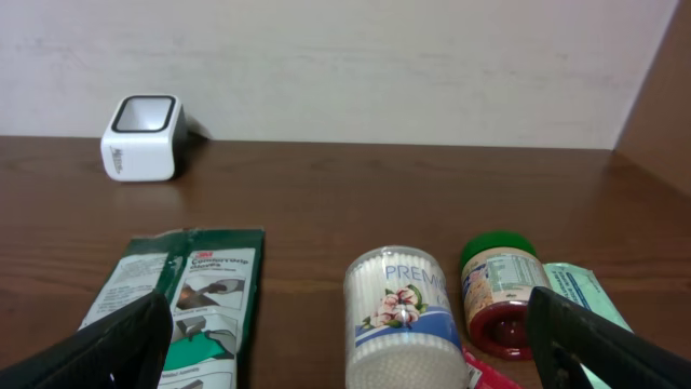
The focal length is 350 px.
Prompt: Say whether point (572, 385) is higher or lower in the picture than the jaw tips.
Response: lower

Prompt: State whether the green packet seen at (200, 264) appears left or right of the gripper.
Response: left

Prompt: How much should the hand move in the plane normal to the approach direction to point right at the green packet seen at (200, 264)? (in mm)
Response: 132mm left, 122mm down

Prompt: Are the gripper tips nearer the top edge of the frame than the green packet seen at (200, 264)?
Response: no

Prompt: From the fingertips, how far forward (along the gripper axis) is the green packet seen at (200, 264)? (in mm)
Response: roughly 192mm

